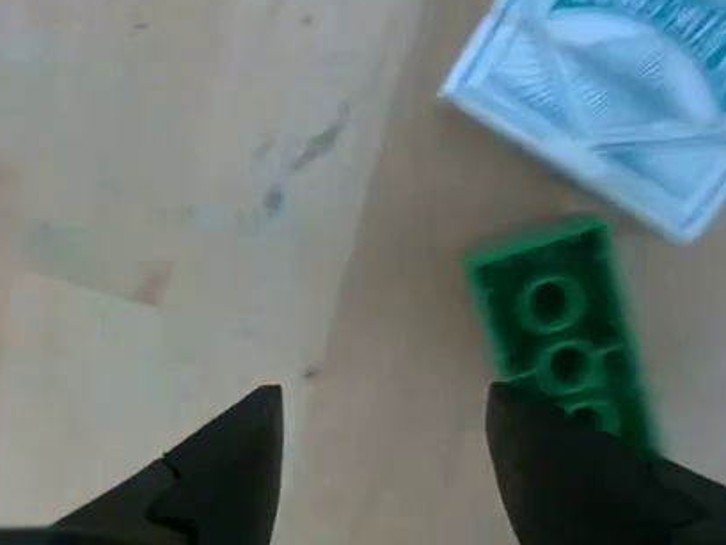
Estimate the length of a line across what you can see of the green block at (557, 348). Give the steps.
Physical span ≈ 3.1 cm
Endpoints: (495, 362), (628, 332)
Apparent span = √((628 − 495)² + (362 − 332)²) = 136 px
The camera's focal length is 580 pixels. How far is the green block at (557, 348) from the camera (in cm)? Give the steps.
Distance = focal length × physical span / apparent span = 580 × 3.1 / 136 = 13.2 cm
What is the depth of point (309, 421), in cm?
16.9
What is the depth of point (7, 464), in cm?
18.5
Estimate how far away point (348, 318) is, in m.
0.160
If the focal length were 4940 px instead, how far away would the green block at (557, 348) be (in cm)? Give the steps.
Distance = focal length × physical span / apparent span = 4940 × 3.1 / 136 = 112.6 cm
